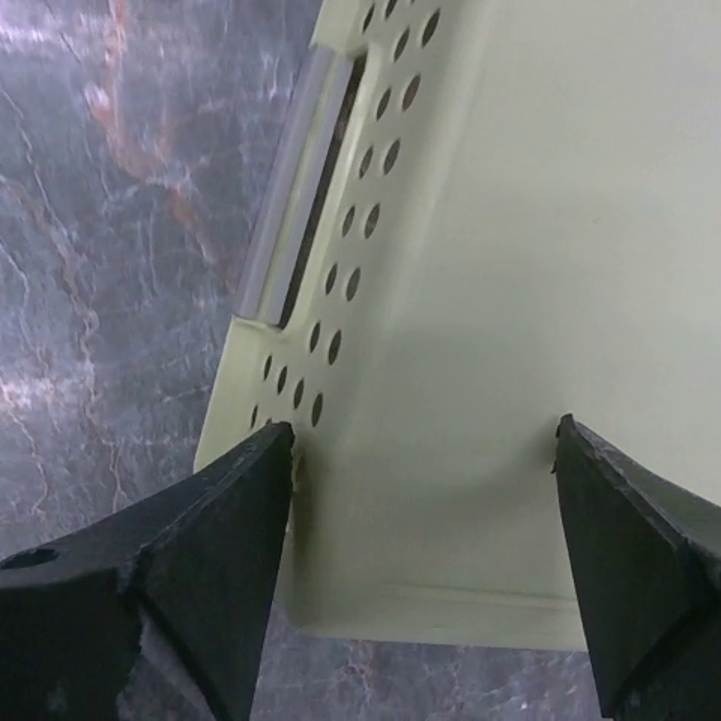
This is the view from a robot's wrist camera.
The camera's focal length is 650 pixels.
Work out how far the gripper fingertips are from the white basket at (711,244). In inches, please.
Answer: 3.3
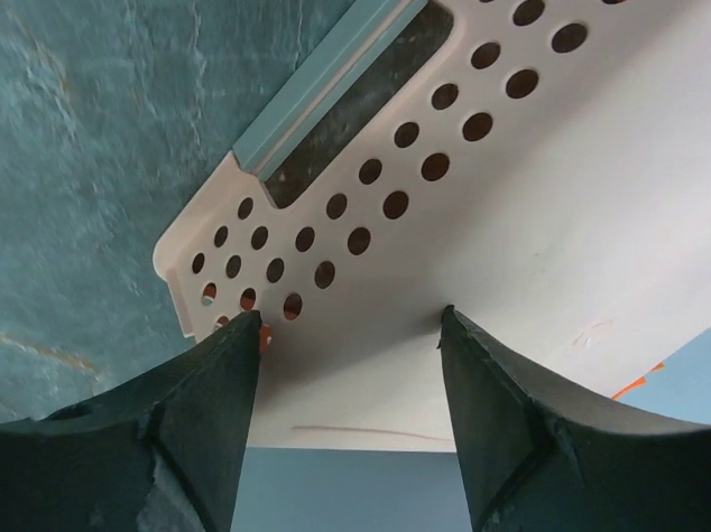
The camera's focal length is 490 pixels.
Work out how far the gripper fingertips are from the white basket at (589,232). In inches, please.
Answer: 3.0
